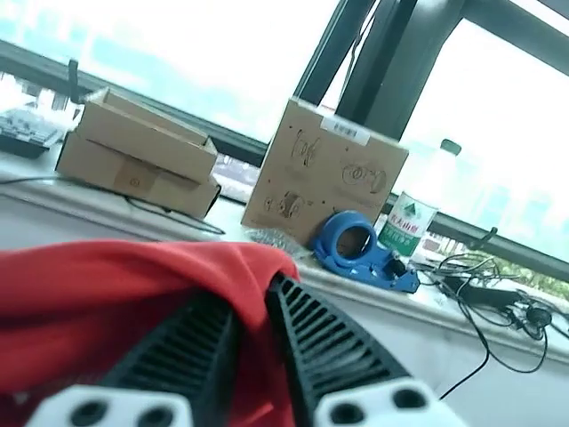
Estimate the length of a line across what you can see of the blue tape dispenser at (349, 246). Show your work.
Real size ≈ 14.3 cm
Edge pixels: (326, 221), (387, 288)
Size in the image = √((387 − 326)² + (288 − 221)²) = 91 px
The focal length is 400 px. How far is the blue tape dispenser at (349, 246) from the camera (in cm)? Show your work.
Depth = focal length × real size / size in the image = 400 × 14.3 / 91 = 62.9 cm
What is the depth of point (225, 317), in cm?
10.6
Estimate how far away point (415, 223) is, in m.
0.71
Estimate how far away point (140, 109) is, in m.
0.61
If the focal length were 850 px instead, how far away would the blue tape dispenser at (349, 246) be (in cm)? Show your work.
Depth = focal length × real size / size in the image = 850 × 14.3 / 91 = 133.6 cm
